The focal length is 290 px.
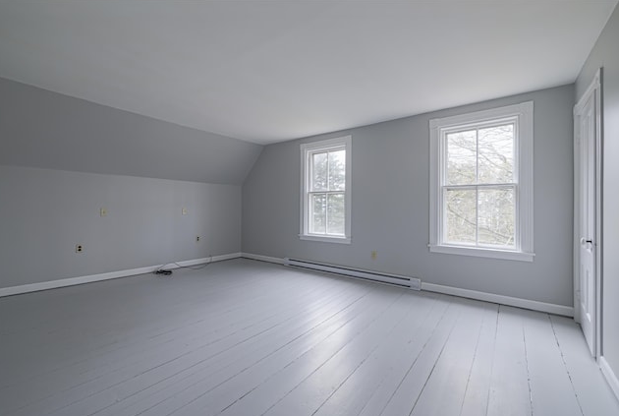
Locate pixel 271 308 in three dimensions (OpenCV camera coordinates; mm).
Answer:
(-430, 1137, 3235)

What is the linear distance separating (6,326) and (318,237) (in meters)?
3.91

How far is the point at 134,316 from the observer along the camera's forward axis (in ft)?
9.72

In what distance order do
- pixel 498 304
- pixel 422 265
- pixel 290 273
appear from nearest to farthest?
1. pixel 498 304
2. pixel 422 265
3. pixel 290 273

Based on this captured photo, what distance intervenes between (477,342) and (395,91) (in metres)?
2.59

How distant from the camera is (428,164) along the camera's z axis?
387cm

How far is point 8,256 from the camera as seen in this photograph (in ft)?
11.7

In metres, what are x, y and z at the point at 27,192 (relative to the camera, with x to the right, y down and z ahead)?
(-3.71, -0.21, 3.72)

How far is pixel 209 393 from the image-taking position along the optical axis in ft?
5.74

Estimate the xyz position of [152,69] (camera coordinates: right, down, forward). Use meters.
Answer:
(-1.48, -1.31, 2.68)

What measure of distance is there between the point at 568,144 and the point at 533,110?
1.64 ft

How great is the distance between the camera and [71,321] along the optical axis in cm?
281

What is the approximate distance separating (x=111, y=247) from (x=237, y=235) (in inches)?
95.5

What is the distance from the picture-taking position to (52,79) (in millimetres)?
2879

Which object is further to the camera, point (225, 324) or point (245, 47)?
point (225, 324)

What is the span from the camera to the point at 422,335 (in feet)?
8.39

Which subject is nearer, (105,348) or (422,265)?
(105,348)

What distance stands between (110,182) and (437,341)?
16.3 feet

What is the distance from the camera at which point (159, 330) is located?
2.63 m

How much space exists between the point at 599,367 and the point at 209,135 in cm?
532

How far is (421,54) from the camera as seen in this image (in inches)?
94.9

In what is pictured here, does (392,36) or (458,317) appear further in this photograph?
(458,317)

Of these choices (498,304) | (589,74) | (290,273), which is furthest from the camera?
(290,273)
